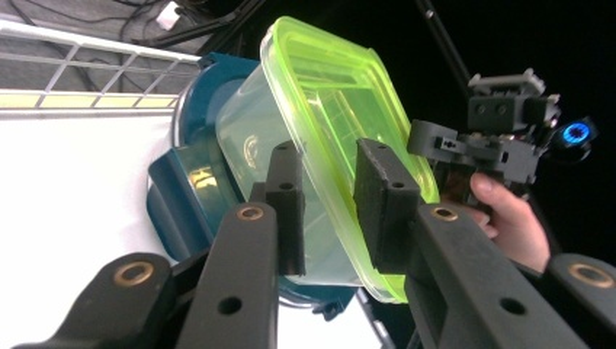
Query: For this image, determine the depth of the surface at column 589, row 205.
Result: Its depth is about 39.2 inches.
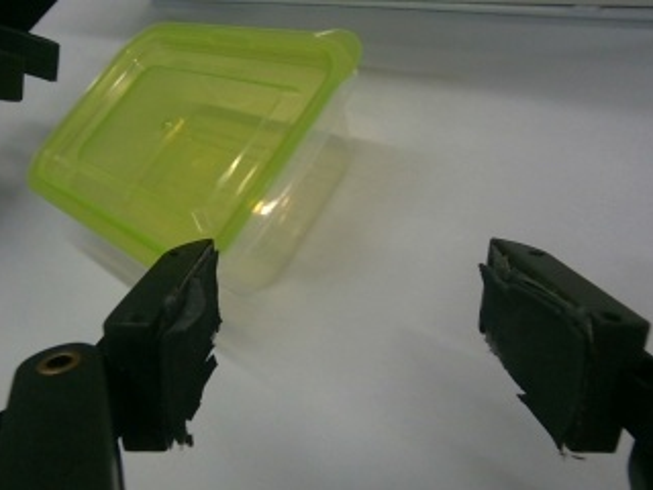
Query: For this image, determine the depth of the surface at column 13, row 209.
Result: Its depth is about 11.7 inches.
